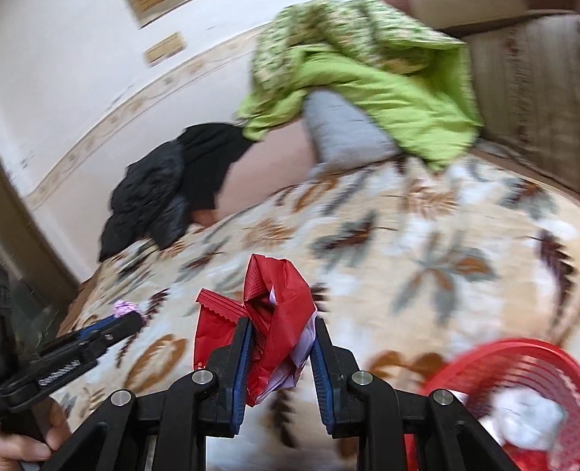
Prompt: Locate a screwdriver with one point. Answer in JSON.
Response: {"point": null}

Prompt: If I'm looking through this camera, how far away is the crinkled red plastic wrapper in cm? Answer in JSON.
Response: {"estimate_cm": 9.4}

Prompt: Give me the depth of the spot at [457, 353]. Measure in cm. Answer in JSON.
Response: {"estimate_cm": 22.3}

